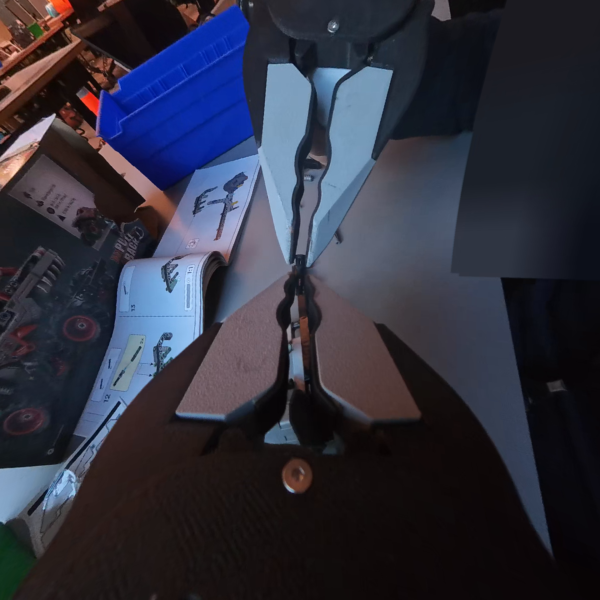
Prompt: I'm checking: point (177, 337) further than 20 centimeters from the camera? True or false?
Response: True

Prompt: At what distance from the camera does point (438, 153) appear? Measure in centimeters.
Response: 26.7 centimeters

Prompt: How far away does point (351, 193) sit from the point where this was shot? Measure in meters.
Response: 0.133 meters

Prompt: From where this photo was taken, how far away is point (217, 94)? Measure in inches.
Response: 13.6 inches

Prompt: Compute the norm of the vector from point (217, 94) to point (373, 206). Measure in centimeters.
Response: 27.7 centimeters

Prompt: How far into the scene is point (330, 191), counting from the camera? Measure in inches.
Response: 5.2 inches

